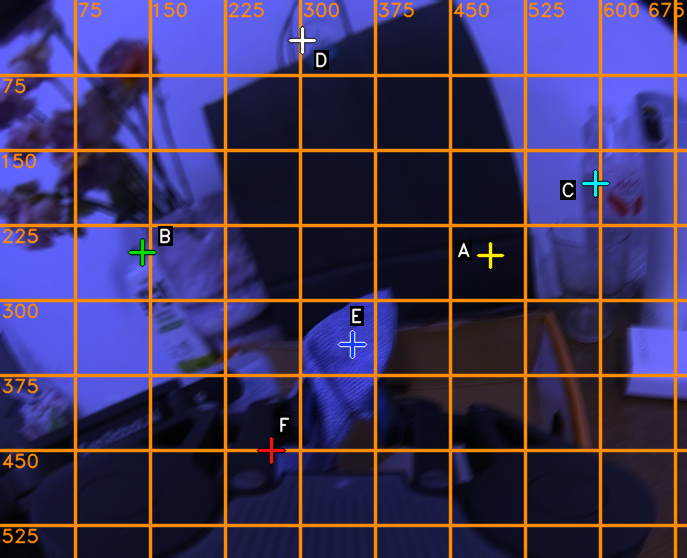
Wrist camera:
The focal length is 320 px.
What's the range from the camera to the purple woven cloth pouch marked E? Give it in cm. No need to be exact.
around 15 centimetres
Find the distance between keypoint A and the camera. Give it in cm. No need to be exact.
around 24 centimetres
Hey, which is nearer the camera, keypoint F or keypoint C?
keypoint F
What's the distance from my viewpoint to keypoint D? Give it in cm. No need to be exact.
around 27 centimetres
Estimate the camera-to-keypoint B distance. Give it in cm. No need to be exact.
around 37 centimetres
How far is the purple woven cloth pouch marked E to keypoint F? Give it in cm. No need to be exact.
around 9 centimetres
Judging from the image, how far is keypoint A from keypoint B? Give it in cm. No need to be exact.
around 42 centimetres
